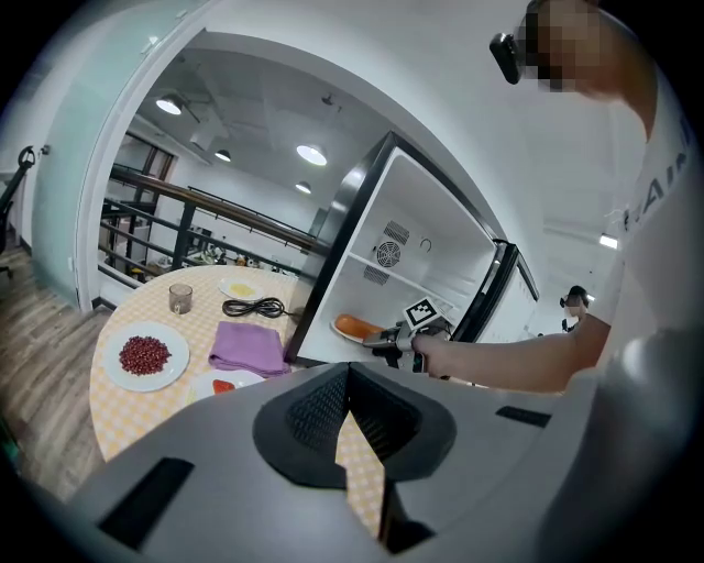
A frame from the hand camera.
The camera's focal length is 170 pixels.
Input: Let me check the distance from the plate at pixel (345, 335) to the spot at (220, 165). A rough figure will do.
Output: 5.92 meters
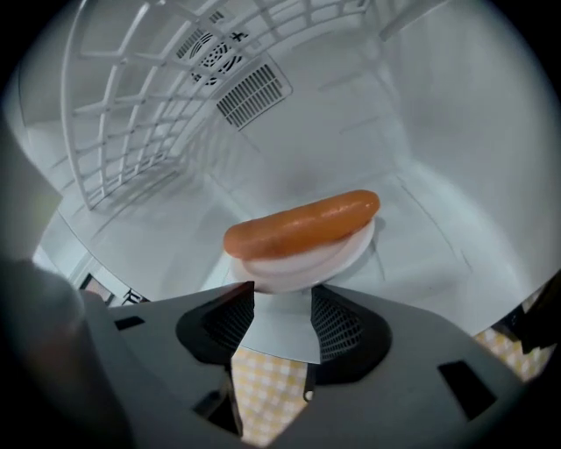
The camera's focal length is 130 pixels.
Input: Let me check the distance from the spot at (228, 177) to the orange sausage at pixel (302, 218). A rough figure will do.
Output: 0.15 meters
